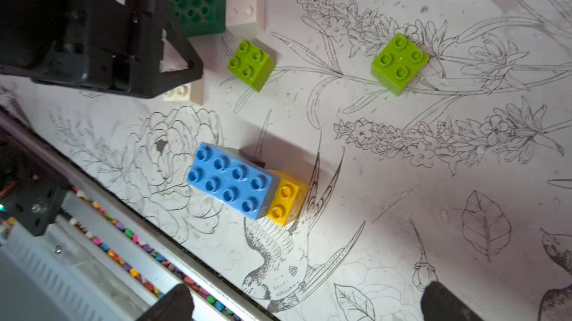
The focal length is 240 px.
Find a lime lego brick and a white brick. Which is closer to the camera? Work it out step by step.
Lime lego brick: pixel (401, 59), depth ≈ 19.1 cm
White brick: pixel (244, 1), depth ≈ 22.8 cm
Depths: 19.1 < 22.8
Closer to the camera: lime lego brick
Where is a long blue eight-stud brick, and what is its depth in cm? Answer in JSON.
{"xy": [222, 174], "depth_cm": 17.7}
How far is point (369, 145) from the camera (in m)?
0.212
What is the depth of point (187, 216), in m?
0.249
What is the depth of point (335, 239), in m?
0.214
